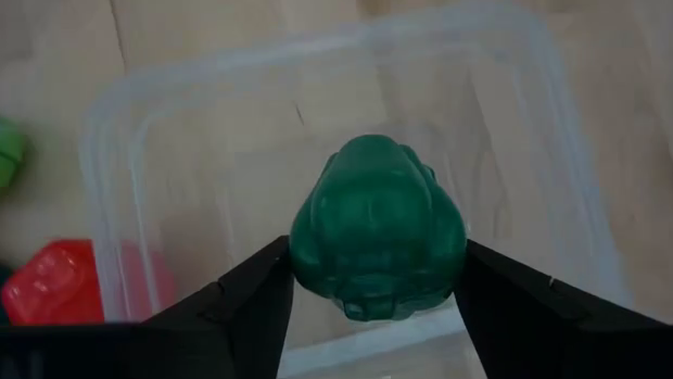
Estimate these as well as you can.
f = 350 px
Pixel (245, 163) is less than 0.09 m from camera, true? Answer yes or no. no
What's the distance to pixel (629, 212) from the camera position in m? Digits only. 0.181
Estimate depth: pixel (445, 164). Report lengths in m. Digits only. 0.183
